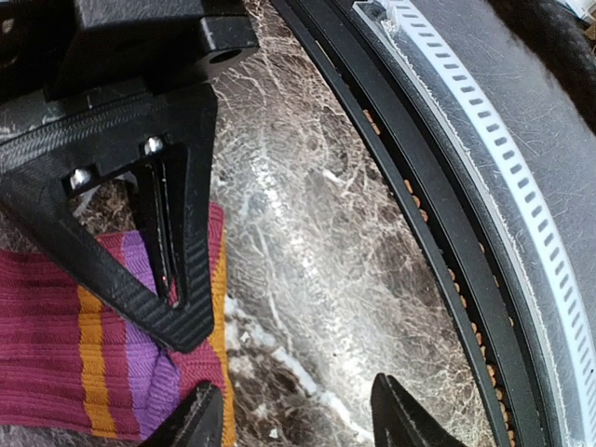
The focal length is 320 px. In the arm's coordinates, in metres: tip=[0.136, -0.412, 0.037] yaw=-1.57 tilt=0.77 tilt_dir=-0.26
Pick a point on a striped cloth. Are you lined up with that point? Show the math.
Striped cloth: pixel (81, 372)
Spot straight below the gripper: (282, 382)
Offset right in the picture ≈ -0.078 m
Offset up in the picture ≈ 0.001 m
Picture right, in the arm's axes = (cos(yaw), sin(yaw)) = (cos(-1.57), sin(-1.57)) = (0.001, -1.000)
Picture up, in the arm's axes = (-sin(yaw), cos(yaw)) = (1.000, 0.001)
Move = offset right · picture right + offset up · picture up = -0.078 · (0.001, -1.000) + 0.001 · (1.000, 0.001) = (0.001, 0.078) m
New position = tip + move = (0.136, -0.412) + (0.001, 0.078) = (0.137, -0.334) m
Distance to move = √(0.001² + 0.078²) = 0.078 m
Lined up (within 0.02 m)? 0.078 ≥ 0.02, so no
